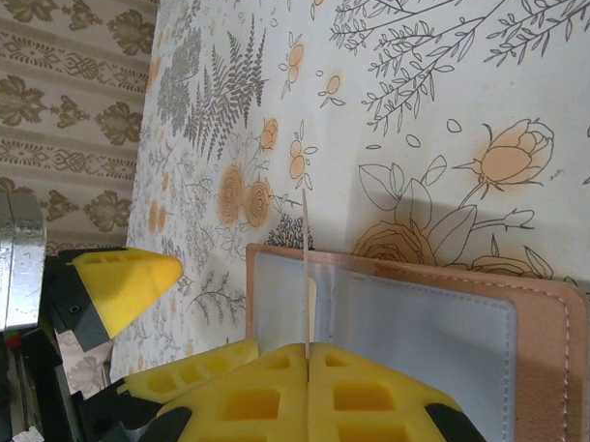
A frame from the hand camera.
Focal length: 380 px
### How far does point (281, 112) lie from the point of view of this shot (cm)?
20.5cm

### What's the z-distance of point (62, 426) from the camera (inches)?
5.9in

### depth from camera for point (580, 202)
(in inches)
3.3in

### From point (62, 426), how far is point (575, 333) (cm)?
17.8cm

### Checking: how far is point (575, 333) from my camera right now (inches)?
3.2in

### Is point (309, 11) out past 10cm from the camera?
yes

